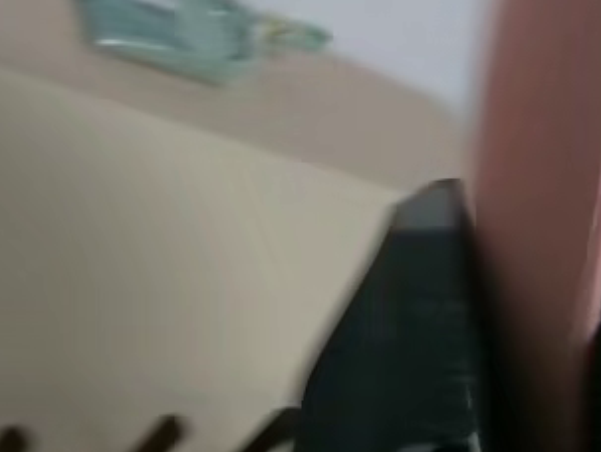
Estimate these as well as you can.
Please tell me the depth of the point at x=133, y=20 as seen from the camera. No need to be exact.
Looks like 21in.
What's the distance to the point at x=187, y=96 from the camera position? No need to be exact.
Close to 21in.
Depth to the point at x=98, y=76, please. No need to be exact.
Around 19in.
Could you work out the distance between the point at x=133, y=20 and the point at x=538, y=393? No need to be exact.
Looks like 20in.
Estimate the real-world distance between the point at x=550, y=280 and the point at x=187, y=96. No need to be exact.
They're about 19in apart.
